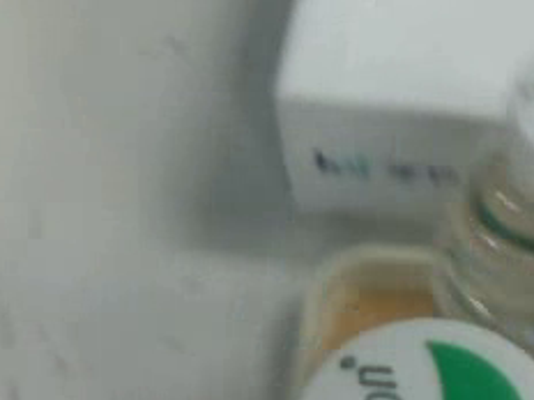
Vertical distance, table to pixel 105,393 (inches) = 0.0
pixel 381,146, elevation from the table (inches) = 1.9
